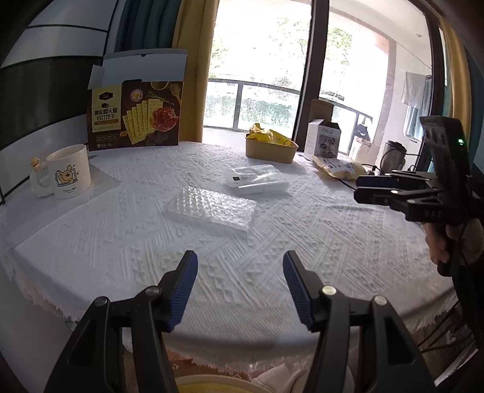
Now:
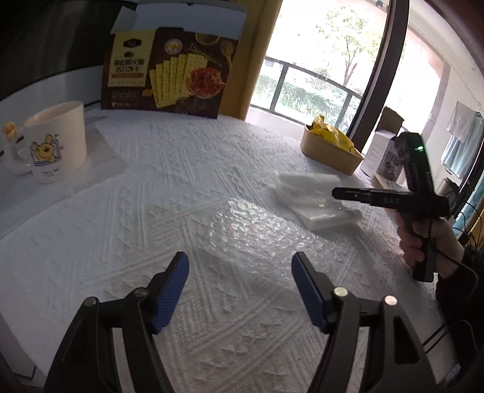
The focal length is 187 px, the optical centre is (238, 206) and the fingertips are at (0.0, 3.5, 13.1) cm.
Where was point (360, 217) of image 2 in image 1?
[289, 187]
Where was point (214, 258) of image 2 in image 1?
[174, 214]
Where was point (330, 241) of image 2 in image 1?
[254, 201]
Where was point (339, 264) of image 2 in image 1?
[261, 213]
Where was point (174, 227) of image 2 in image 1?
[151, 204]
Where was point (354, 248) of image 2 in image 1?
[277, 204]
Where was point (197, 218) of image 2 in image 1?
[164, 199]
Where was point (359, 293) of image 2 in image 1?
[279, 228]
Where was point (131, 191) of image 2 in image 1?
[125, 193]
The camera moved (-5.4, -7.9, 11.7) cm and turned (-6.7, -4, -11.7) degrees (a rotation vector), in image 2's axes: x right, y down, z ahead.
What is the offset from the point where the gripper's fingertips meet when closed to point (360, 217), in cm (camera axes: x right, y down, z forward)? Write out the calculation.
Match in image 1: (289, 187)
Lens distortion: too large to triangulate
Depth ≈ 25.2 cm
Right of the camera ≈ 19.5 cm
Down from the camera ≈ 1.8 cm
From the fingertips = (right, down, depth) - fingertips = (19.5, 1.8, 25.2) - (0.0, 3.5, 13.1) = (19.5, -1.7, 12.1) cm
Is that point where the fingertips would close? no
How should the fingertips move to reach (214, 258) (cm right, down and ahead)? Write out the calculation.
Match in image 1: (174, 214)
Lens distortion: small
Without the rotation = (174, 214) rotated by (6.7, 4, 11.7) degrees = (190, 181)
Disparity in y = 181 - 258 = -77 px
Pixels from centre = 181 - 206 = -25 px
Depth = (focal length * move down - pixels from centre * move ahead) / disparity = (187 * (-7.9) - (-25) * 11.7) / (-77) = (-1477.3 - (-292.5)) / (-77) = -1184.8 / (-77) = 15.4 cm
Right of the camera ≈ -2.1 cm
Down from the camera ≈ 4.5 cm
From the fingertips = (right, down, depth) - fingertips = (-2.1, 4.5, 15.4) - (0.0, 3.5, 13.1) = (-2.1, 1.0, 2.3) cm
Is that point where the fingertips would close? no
